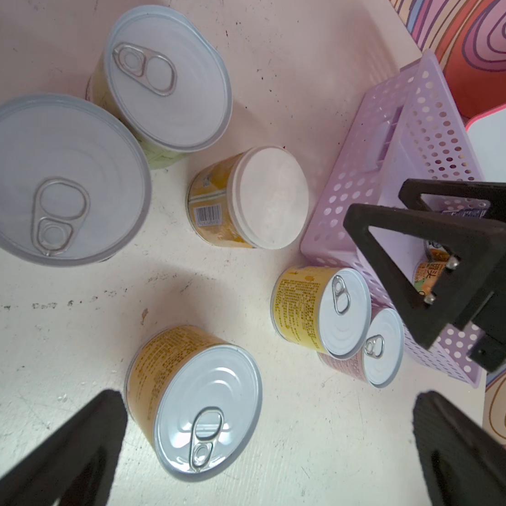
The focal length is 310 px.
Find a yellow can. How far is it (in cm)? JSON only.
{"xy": [319, 303], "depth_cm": 25.0}
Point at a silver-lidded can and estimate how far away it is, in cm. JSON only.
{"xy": [192, 383], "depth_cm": 18.1}
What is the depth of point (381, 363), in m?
0.307
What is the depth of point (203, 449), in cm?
18.5
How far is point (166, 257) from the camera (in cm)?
23.2
